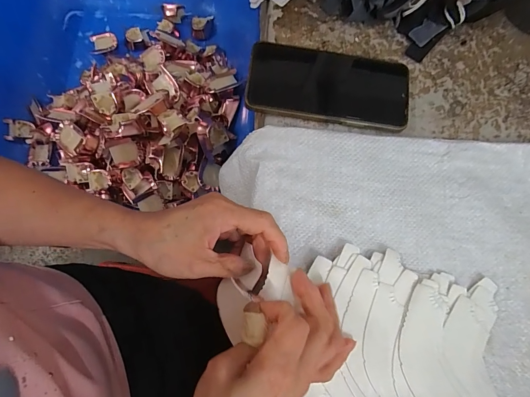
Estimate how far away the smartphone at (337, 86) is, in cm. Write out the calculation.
Edge pixels: (247, 75), (409, 99)
Physical size across the line of sight ≈ 16.5 cm
Size in the image = sqrt((409 - 247)^2 + (99 - 75)^2) = 164 px
Focal length ≈ 320 px
Depth = focal length * physical size / size in the image = 320 * 16.5 / 164 = 32.2 cm
